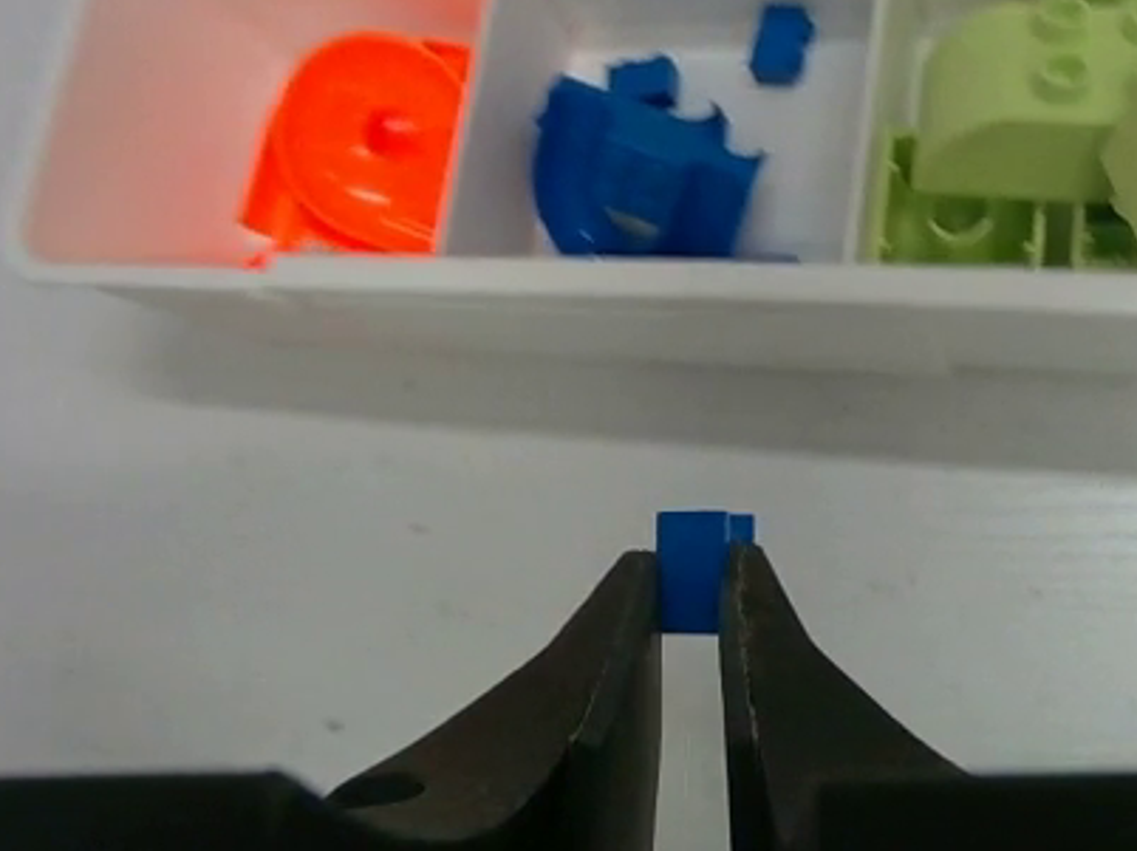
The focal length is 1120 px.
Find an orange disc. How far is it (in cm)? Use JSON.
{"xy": [369, 111], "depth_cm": 26.3}
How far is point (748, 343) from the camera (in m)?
0.226
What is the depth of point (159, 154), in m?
0.271
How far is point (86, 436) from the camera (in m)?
0.302
